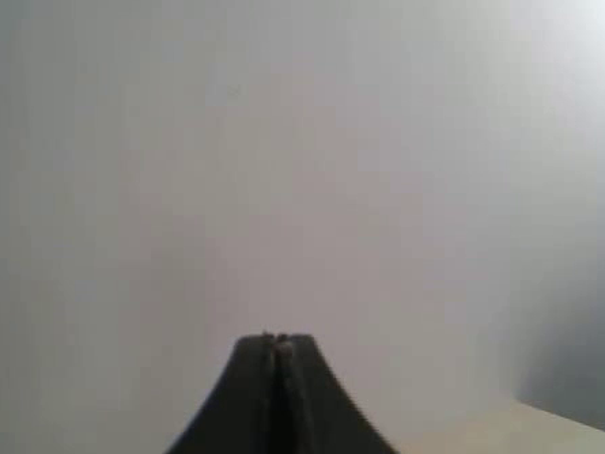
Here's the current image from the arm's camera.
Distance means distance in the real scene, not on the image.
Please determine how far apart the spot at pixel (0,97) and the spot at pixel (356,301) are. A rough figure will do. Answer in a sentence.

My estimate is 529 mm.

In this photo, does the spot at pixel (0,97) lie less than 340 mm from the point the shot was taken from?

no

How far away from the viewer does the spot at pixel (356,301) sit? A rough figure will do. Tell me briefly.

Roughly 933 mm.

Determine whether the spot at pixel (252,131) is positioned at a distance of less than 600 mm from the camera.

no

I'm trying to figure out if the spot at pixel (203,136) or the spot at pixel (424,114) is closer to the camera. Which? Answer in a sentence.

The spot at pixel (203,136) is the nearer one.

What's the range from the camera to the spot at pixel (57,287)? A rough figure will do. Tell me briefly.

Estimated at 675 mm.

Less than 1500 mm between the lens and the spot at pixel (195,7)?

yes

